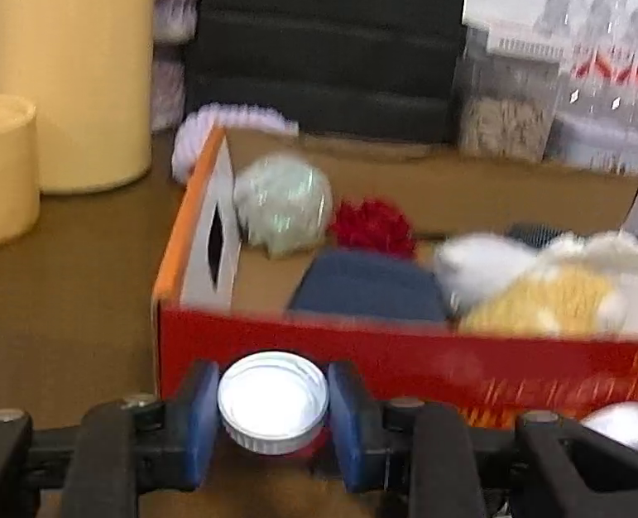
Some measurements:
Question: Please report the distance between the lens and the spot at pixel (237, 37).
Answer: approximately 22.0 in

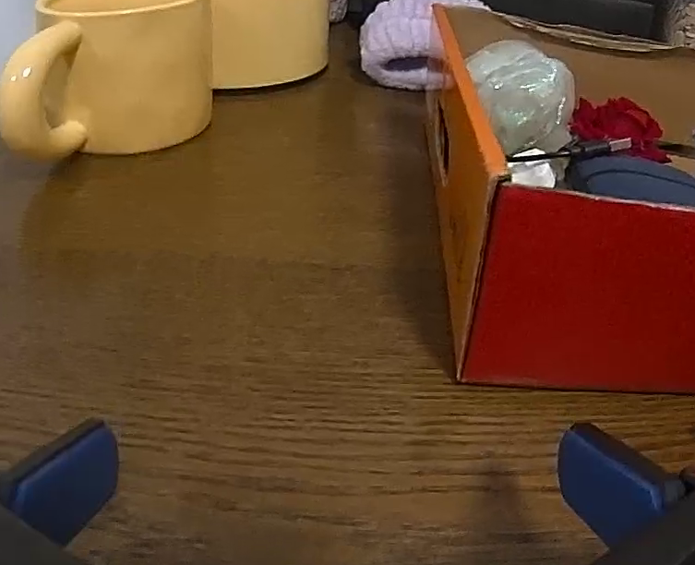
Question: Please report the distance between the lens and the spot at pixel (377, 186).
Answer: approximately 12.6 in

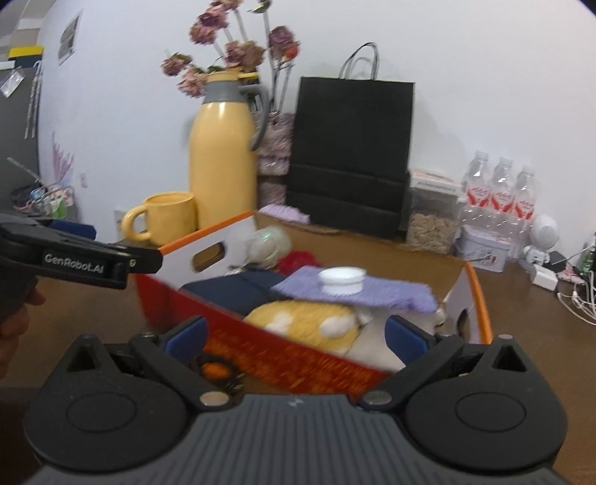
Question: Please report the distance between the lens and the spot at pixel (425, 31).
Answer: approximately 17.4 in

